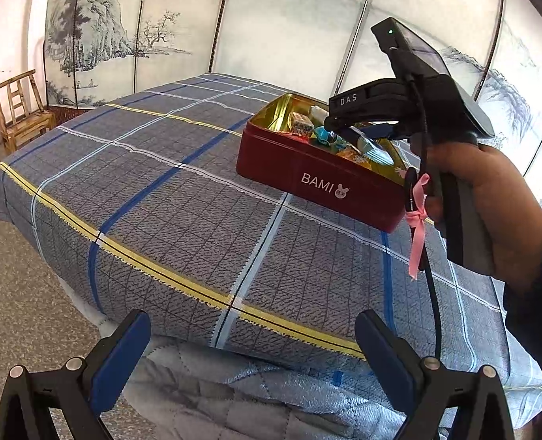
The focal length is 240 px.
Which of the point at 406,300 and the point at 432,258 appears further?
the point at 432,258

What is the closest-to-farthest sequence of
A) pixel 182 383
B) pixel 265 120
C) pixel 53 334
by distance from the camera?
pixel 182 383 → pixel 265 120 → pixel 53 334

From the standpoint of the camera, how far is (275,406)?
0.136 meters

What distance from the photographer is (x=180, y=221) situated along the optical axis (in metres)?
0.166

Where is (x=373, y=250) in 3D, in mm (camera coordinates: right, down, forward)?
(90, 25, 200)

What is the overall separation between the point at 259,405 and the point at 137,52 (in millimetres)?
1387

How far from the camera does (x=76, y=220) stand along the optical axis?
14.1cm

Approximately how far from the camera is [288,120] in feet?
1.210

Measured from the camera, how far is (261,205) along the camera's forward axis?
205mm

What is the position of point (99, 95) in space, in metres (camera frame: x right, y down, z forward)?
(-0.990, -0.774, 1.037)

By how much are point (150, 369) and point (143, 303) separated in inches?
6.07

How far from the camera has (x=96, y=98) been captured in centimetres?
104.8

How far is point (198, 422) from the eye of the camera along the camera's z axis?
13.2 cm

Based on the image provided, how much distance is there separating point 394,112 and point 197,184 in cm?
17.4

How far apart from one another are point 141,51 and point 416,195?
4.318 ft

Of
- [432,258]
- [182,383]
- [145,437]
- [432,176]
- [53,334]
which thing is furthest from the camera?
[53,334]

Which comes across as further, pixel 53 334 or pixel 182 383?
pixel 53 334

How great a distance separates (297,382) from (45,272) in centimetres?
102.0

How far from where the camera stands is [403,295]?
16.9cm

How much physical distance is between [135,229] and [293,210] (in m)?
0.130

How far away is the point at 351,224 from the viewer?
22.0cm

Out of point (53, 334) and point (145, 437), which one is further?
point (53, 334)

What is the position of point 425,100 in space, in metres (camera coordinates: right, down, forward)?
(0.108, -0.084, 0.128)
